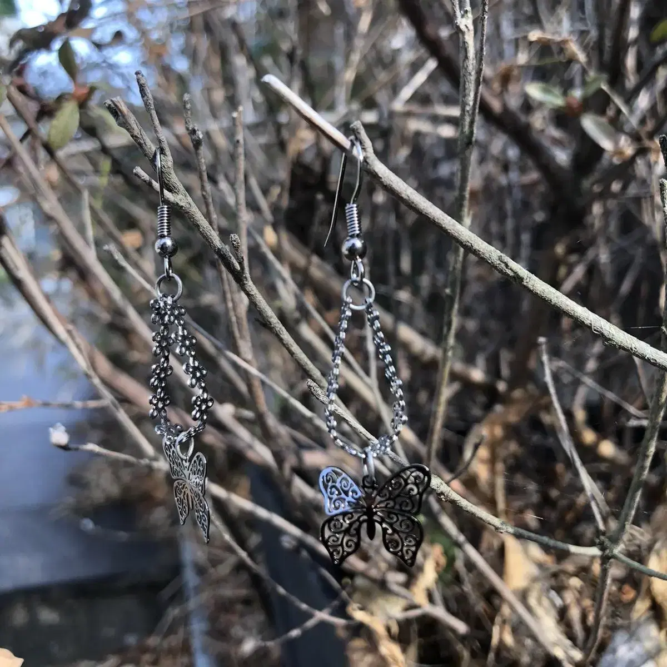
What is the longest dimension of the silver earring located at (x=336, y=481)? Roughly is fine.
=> 7 centimeters.
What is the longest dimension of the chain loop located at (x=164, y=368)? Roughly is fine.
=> 3 centimeters.
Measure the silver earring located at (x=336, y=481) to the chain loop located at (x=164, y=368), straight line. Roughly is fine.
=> 4 centimeters.
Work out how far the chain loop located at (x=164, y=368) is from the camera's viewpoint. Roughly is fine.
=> 16 centimeters.
